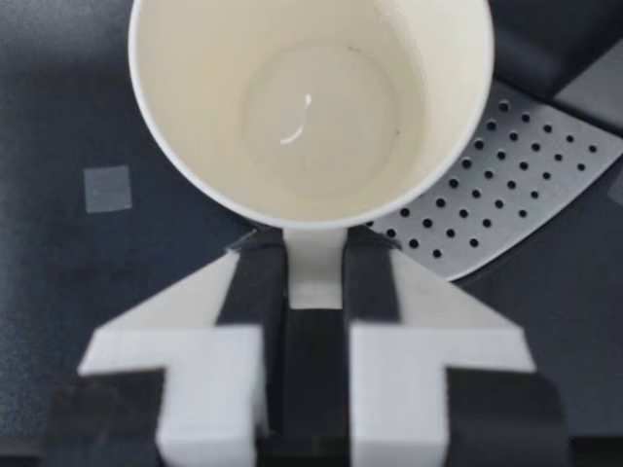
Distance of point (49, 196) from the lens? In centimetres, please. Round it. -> 26
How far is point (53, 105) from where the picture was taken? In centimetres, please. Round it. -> 26
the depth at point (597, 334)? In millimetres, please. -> 258
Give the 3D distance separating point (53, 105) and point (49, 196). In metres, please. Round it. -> 0.04
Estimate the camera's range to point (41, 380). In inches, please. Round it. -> 10
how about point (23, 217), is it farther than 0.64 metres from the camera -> No.
